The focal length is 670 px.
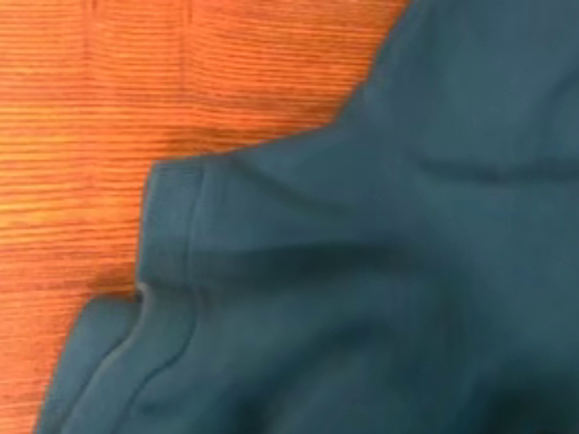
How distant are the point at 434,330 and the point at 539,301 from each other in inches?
2.19

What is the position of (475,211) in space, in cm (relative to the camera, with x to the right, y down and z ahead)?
(8.2, -0.2, 30.4)

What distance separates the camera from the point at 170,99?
249 millimetres

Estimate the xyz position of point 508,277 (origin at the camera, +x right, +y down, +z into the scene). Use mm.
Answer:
(98, 27, 309)

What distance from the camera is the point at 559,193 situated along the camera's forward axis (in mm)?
319

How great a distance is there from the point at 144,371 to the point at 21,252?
2.39 inches

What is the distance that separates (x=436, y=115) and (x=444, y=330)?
9.4 cm

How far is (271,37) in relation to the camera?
265 mm

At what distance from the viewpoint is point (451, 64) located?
0.298 metres

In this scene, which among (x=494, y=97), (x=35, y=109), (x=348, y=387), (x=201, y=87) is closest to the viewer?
(x=35, y=109)

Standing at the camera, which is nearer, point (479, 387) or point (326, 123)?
point (326, 123)

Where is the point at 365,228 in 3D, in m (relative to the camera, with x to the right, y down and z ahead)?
(0.031, 0.005, 0.280)

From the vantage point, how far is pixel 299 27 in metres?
0.270

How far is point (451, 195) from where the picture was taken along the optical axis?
29.9 centimetres

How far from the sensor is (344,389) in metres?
0.273

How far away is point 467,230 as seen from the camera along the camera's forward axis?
30.1cm

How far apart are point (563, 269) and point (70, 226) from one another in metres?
0.223

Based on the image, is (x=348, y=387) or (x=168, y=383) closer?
(x=168, y=383)

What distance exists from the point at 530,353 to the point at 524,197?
71mm

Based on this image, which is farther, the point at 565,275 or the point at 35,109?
the point at 565,275

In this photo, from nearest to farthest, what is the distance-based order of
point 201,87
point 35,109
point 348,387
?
point 35,109
point 201,87
point 348,387

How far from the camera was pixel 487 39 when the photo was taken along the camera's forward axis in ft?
0.996

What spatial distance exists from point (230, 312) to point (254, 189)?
4.8 cm
